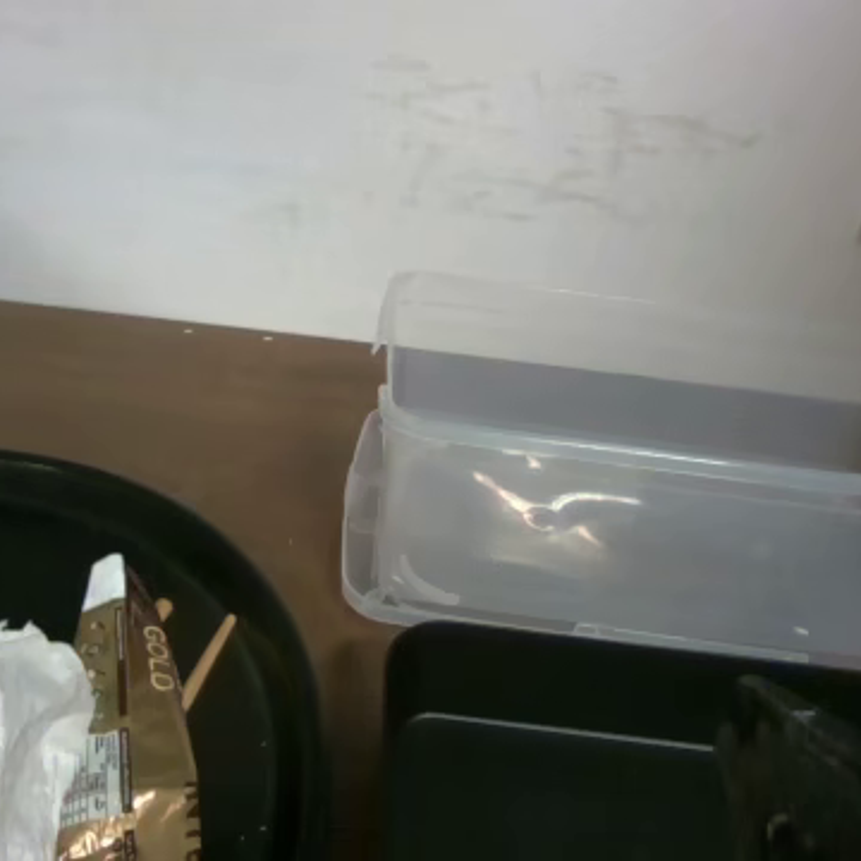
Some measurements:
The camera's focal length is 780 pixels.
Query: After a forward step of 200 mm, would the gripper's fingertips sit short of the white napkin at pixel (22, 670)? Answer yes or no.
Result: No.
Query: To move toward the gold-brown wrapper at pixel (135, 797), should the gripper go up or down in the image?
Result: Down.
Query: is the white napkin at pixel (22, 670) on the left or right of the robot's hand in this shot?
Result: Left.
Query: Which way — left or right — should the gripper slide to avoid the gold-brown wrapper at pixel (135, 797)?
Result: Right.
